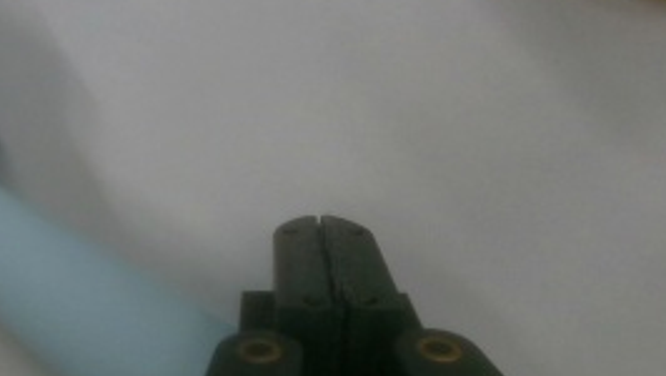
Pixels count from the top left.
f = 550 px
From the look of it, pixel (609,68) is 6 inches from the camera.
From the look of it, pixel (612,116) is 6 inches from the camera.
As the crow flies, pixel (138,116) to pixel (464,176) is 3 inches.
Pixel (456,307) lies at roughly 5 inches from the camera.
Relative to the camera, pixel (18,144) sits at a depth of 5 inches.
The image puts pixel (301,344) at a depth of 3 inches.
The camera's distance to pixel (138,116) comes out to 6 inches.
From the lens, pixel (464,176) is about 6 inches away.
